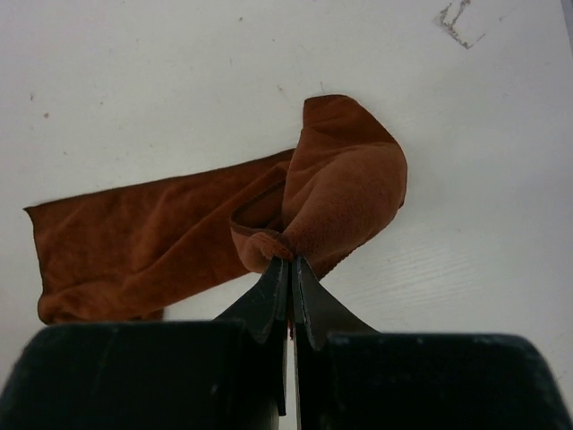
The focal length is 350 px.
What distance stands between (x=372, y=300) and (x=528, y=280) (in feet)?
0.501

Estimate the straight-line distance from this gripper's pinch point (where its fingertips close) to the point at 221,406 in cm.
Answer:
11.7

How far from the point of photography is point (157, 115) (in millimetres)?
378

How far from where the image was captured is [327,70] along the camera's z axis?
0.347 metres

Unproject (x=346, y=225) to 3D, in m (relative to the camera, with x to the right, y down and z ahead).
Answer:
(0.031, 0.003, 0.203)

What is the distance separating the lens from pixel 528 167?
1.086 feet

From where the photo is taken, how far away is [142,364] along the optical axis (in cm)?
3.2

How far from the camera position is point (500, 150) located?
1.092ft

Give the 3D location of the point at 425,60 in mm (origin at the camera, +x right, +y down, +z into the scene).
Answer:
(126, -153, 333)

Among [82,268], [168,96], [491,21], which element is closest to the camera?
[491,21]

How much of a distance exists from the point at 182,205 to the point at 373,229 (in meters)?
0.222

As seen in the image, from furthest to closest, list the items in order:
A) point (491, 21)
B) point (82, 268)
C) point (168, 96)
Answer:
point (82, 268) → point (168, 96) → point (491, 21)

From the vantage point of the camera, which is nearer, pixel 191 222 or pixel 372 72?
pixel 372 72

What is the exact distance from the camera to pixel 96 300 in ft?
1.289

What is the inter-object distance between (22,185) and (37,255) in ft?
0.277

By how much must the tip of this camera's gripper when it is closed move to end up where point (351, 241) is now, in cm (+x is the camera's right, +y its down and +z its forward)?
(3.5, -0.6, 5.9)

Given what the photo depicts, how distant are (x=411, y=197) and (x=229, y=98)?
0.211 m

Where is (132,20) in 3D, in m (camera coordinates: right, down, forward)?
(-0.172, -0.213, 0.369)

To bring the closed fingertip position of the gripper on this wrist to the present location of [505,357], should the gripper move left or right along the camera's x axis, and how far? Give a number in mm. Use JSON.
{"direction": "right", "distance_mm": 21}

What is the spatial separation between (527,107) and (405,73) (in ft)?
0.386

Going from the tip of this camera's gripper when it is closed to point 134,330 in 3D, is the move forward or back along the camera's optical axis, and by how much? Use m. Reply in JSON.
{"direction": "back", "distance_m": 0.115}

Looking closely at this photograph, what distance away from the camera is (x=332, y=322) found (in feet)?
0.257

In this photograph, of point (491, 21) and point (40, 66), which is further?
point (40, 66)

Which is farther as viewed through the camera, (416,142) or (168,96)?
(168,96)

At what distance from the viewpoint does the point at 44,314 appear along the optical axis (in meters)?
0.408

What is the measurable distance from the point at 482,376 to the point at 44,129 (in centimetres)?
49.1

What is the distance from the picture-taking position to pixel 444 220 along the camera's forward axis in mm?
348
